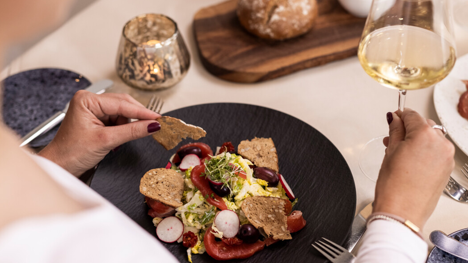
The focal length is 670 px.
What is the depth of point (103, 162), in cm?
64.0
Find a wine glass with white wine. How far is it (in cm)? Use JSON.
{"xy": [406, 39], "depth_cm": 59.5}
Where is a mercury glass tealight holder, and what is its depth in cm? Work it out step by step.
Position in the image: (152, 53)
Edges: (149, 14), (155, 90)
Apparent span = sqrt((155 - 149)**2 + (90 - 14)**2) = 76 px
Actual span ~ 8.5 cm
Distance from the camera = focal length * actual span / apparent span = 670 * 8.5 / 76 = 74.9 cm
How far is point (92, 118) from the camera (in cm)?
63.9
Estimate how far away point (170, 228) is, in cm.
58.9
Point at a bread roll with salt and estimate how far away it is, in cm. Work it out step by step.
Position in the image: (277, 8)
Edges: (236, 11), (317, 6)
Apparent span = sqrt((317 - 236)**2 + (11 - 6)**2) = 81 px
Actual span ~ 9.7 cm
Distance from the camera = focal length * actual span / apparent span = 670 * 9.7 / 81 = 80.2 cm
